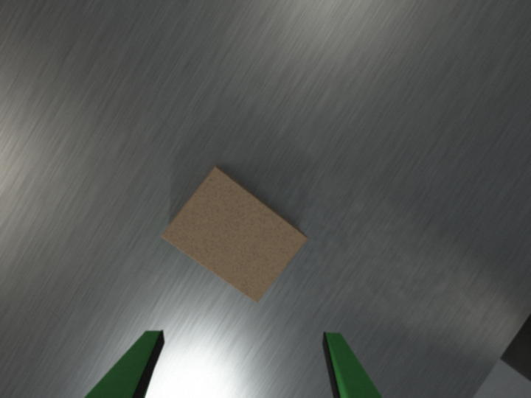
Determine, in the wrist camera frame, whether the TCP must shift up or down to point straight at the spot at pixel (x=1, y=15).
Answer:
up
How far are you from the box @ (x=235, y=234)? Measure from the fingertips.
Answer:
3.4 inches
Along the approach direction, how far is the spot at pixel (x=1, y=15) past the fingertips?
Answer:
5.0 inches
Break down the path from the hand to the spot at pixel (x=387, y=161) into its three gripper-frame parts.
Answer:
right by 4.4 inches, up by 1.9 inches and forward by 5.7 inches
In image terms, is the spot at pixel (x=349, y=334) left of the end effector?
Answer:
no
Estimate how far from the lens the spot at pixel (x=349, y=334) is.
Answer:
10.9 inches
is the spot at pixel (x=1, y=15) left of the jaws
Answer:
yes
